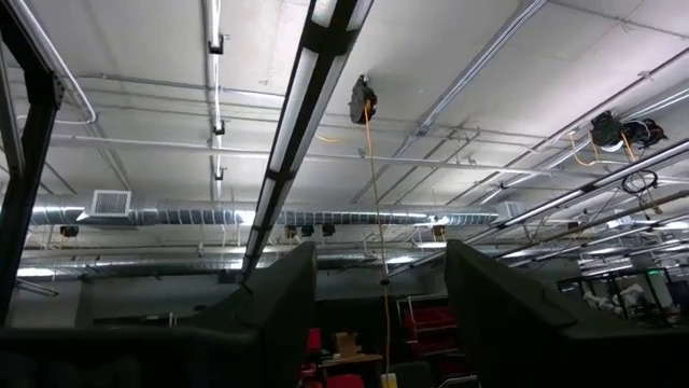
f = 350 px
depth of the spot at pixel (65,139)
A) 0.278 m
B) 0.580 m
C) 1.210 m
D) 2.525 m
D)
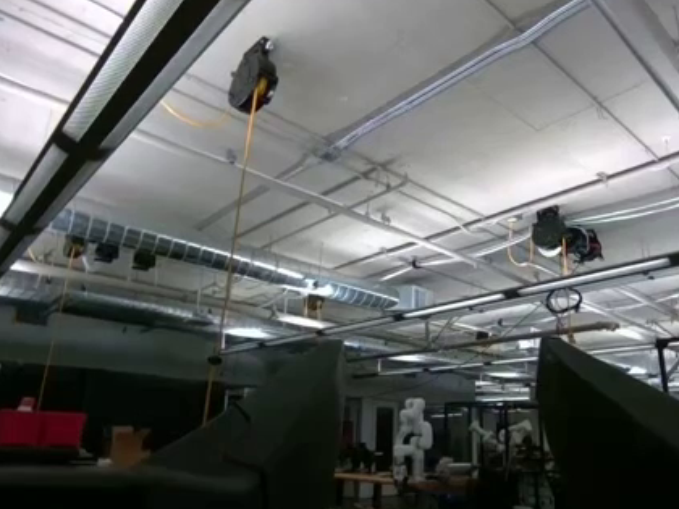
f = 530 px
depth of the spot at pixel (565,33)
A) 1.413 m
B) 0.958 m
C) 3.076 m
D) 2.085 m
D)
